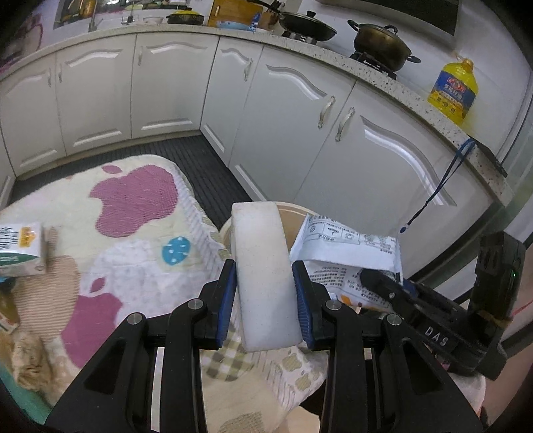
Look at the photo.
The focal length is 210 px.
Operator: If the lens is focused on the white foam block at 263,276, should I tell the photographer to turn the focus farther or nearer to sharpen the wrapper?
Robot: farther
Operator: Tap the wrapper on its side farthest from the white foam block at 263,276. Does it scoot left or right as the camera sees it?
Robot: left
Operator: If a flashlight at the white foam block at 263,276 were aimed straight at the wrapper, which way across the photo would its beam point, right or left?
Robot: right
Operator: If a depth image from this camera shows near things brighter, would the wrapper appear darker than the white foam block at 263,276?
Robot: yes
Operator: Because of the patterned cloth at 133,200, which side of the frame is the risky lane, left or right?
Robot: left
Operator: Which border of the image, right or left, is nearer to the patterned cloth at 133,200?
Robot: left
